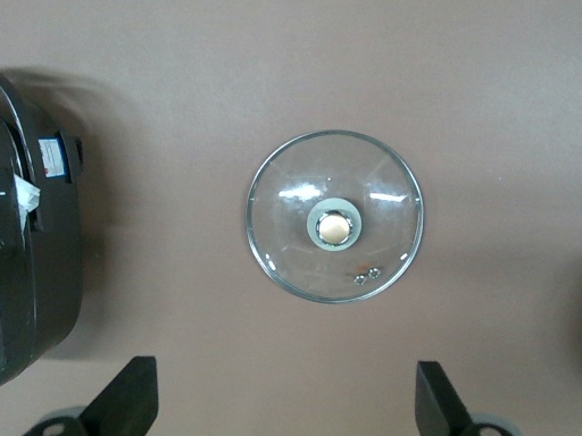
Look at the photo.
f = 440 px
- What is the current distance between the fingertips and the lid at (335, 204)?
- approx 40.5 centimetres
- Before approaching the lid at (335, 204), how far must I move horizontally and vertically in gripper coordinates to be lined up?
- right: 3.6 centimetres and up: 4.4 centimetres
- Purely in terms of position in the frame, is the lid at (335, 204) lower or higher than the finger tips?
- higher
